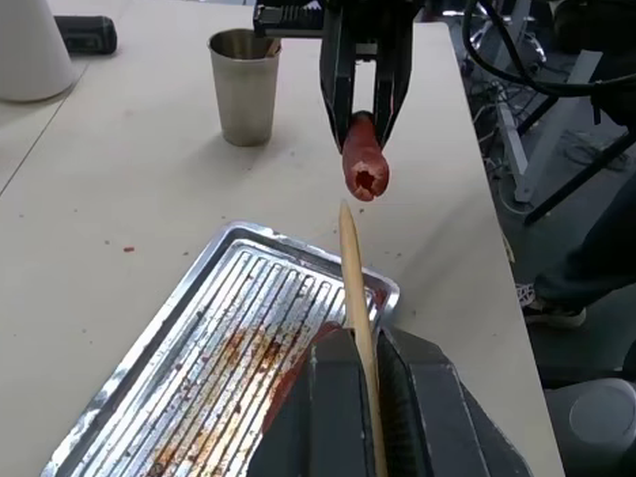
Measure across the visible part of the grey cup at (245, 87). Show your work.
Physical span ≈ 5.0 cm
Edges: (215, 87), (275, 87)
Span in the image = 275 - 215 = 60 px
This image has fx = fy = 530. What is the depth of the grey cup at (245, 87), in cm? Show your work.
Depth = focal length × physical span / span in the image = 530 × 5.0 / 60 = 44.2 cm
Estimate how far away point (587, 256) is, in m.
1.096
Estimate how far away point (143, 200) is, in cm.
42.8
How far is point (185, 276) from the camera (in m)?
0.363
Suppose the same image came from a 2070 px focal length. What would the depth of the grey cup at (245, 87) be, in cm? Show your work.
Depth = focal length × physical span / span in the image = 2070 × 5.0 / 60 = 172.5 cm
